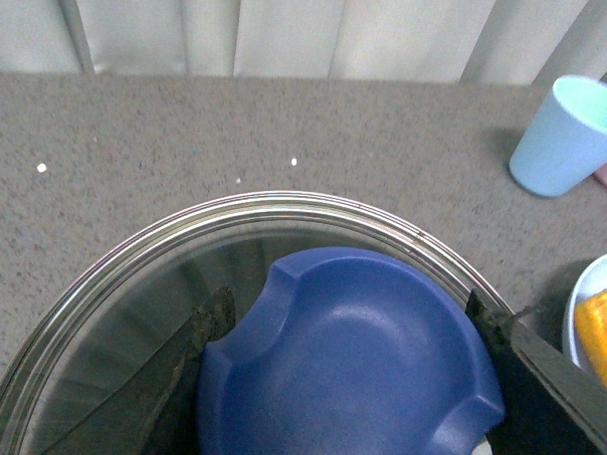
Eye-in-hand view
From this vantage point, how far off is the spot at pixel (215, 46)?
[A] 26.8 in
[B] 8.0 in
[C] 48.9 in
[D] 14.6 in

D

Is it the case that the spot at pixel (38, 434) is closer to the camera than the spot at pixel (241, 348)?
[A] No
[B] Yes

A

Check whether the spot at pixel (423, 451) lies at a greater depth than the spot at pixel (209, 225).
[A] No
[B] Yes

A

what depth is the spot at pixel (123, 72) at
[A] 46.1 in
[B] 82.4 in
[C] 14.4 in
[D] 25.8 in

C

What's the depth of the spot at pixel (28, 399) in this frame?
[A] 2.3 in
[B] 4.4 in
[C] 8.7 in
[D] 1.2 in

B

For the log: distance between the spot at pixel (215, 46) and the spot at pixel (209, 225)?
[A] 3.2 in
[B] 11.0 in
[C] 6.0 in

B

